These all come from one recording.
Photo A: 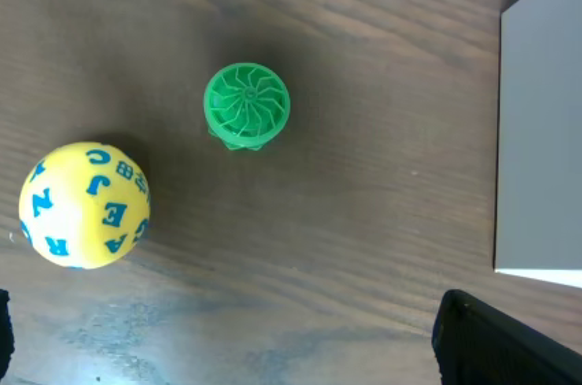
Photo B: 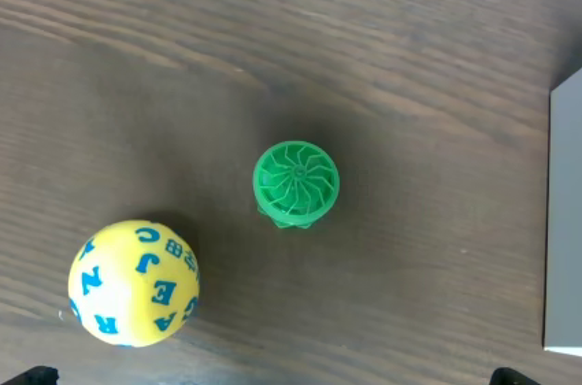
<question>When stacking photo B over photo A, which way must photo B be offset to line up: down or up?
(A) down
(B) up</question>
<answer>(B) up</answer>
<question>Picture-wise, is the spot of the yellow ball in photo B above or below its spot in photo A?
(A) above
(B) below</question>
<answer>(B) below</answer>
